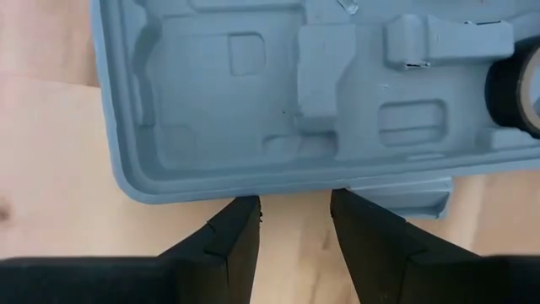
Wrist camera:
gripper aim correction toward the black roll located at (519, 88)	8.9 cm right / 4.3 cm up
the black roll located at (519, 88) depth along approach from the gripper tips	1.5 cm
